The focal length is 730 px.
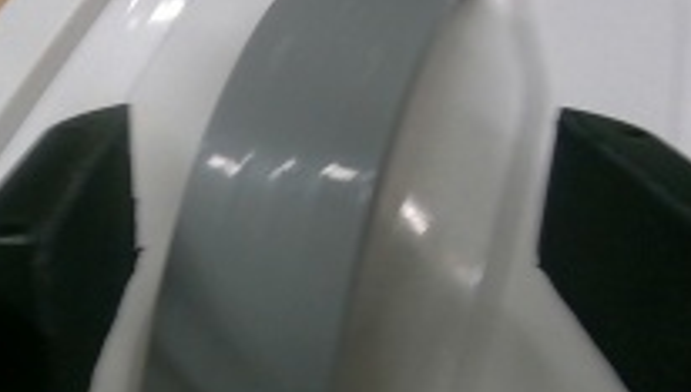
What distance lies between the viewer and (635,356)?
3.45 inches

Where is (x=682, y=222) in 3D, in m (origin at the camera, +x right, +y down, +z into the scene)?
(0.034, 0.002, 0.079)

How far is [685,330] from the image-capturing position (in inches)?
3.10

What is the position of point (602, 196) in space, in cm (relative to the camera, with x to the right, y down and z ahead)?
(3.1, 0.0, 9.3)

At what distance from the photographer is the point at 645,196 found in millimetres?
85

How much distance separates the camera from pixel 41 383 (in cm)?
7.2

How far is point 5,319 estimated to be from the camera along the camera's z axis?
69mm

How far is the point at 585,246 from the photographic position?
9.7 cm

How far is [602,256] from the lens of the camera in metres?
0.094

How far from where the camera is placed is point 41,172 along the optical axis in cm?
7.8

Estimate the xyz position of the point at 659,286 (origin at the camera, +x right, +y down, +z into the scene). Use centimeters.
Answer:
(3.3, 0.9, 8.3)

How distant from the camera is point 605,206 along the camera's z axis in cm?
9.3
